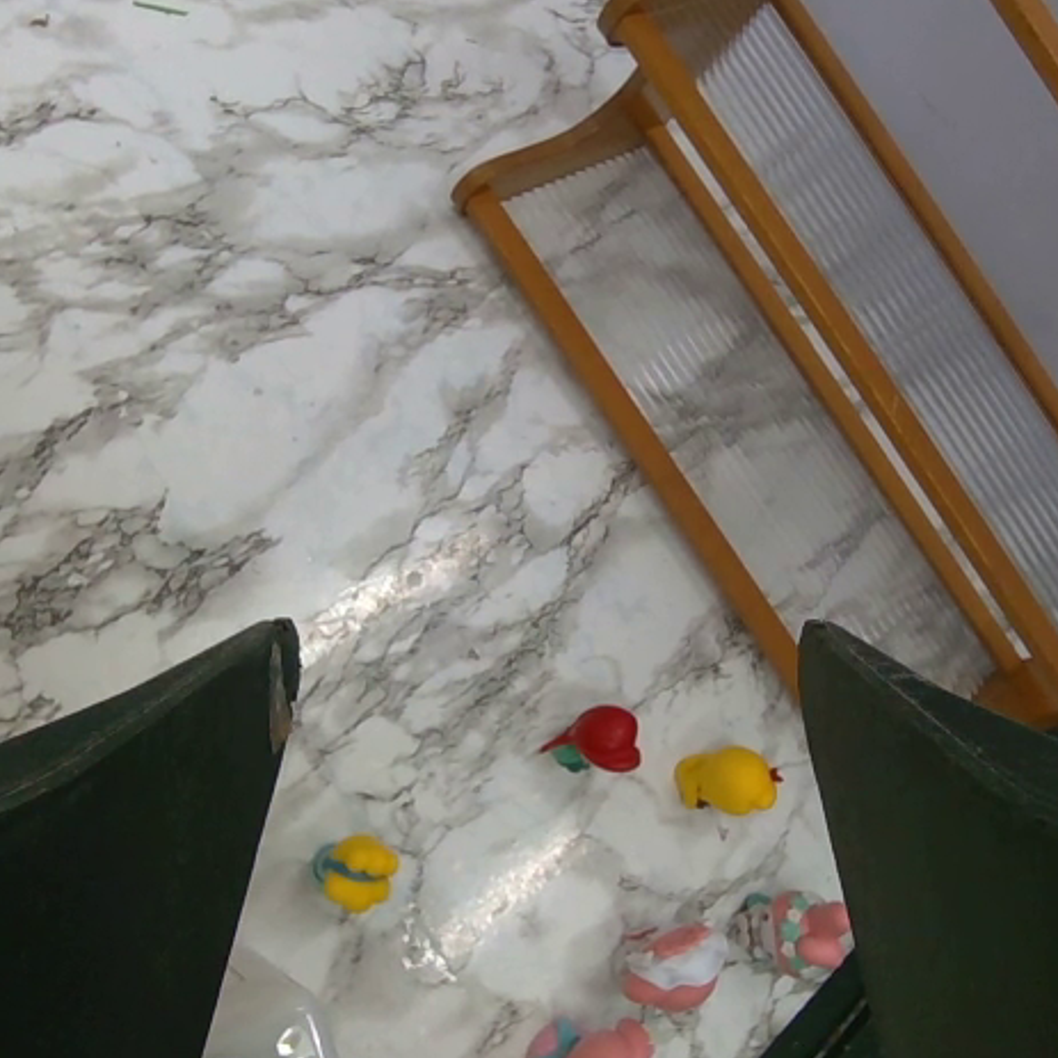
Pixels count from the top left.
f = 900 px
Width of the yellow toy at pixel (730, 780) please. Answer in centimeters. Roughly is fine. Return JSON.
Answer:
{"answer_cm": 3}
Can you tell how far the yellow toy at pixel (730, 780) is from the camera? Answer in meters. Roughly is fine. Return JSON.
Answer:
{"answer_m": 0.48}
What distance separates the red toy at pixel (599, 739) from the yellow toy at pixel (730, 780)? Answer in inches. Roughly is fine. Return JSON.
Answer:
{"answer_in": 3}
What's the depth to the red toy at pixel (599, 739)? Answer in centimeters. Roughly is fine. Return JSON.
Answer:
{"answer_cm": 46}
